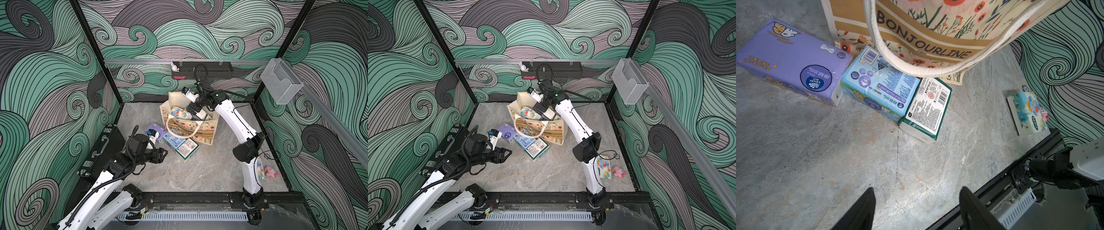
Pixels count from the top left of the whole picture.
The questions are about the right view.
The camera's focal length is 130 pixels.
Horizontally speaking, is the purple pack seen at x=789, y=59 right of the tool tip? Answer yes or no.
no
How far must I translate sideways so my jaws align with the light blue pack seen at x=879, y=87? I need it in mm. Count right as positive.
-77
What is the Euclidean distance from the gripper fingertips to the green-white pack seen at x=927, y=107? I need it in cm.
20.9
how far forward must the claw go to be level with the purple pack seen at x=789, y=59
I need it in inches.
6.8
